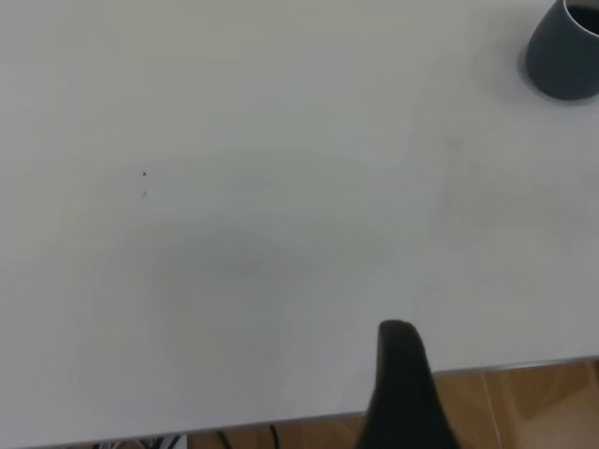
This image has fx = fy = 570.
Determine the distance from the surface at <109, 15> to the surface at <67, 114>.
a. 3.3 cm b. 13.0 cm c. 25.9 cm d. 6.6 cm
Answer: b
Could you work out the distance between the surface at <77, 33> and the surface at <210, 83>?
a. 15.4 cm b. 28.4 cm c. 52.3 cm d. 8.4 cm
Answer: a
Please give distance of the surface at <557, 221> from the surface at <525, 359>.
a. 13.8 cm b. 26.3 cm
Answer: a
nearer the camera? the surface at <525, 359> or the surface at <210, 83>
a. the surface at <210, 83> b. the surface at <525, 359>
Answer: b
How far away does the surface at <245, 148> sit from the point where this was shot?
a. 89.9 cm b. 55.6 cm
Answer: b
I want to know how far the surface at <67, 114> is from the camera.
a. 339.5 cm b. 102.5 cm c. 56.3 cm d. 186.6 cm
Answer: c
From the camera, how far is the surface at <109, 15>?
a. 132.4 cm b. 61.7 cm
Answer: b
